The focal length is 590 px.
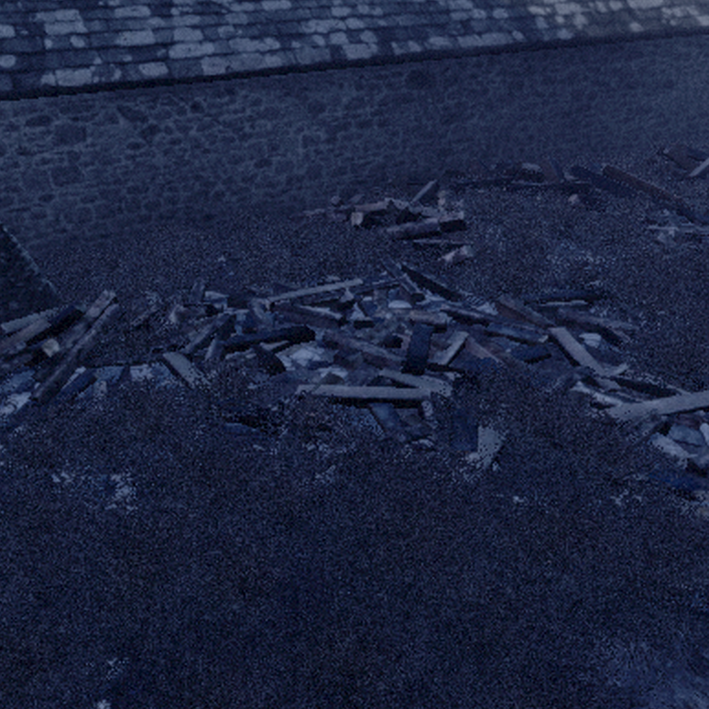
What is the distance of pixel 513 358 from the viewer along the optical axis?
22.0 feet

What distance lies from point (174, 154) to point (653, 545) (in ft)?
29.3

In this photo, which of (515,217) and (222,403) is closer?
(222,403)

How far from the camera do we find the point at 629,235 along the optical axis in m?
9.71

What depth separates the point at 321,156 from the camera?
36.7 ft

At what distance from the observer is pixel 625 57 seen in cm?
1377

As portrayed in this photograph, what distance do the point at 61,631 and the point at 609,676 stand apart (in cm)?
329

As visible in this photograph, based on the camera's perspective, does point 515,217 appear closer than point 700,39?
Yes

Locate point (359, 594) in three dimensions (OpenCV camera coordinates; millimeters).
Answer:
(13, 1500, 3705)

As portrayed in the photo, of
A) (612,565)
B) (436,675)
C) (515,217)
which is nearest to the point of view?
(436,675)

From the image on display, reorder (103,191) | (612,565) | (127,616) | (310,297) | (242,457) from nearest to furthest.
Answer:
(127,616) < (612,565) < (242,457) < (310,297) < (103,191)

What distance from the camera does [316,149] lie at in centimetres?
1106

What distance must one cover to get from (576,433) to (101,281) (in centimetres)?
674

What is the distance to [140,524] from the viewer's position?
432 cm

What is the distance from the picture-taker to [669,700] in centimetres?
367

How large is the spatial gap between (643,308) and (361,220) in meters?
4.39

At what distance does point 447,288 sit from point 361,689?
5.79 meters

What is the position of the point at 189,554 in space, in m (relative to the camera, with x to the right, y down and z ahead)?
(-1.25, 1.49, 4.29)

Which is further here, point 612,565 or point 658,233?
point 658,233

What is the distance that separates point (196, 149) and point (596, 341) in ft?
23.2

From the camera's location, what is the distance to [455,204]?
445 inches

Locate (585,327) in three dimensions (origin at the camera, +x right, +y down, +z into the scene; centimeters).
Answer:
(276, -34, 752)

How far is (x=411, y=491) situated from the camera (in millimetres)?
4437
